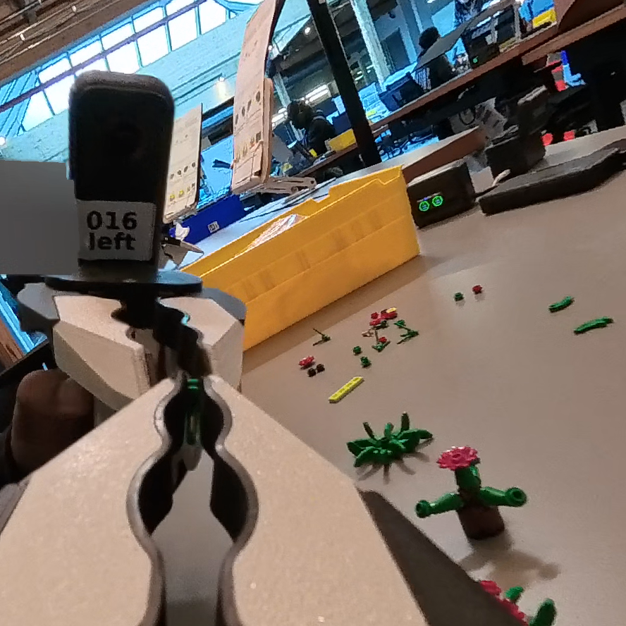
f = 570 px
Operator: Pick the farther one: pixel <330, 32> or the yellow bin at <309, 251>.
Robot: pixel <330, 32>
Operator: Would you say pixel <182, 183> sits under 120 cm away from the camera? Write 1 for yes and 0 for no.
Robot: 0
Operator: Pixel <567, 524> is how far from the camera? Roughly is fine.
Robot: 23 cm
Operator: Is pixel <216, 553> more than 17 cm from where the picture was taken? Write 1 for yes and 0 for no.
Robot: 1
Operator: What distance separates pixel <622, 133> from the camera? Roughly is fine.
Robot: 87 cm
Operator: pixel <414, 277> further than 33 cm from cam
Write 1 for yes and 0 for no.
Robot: 1
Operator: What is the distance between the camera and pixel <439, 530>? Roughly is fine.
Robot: 25 cm
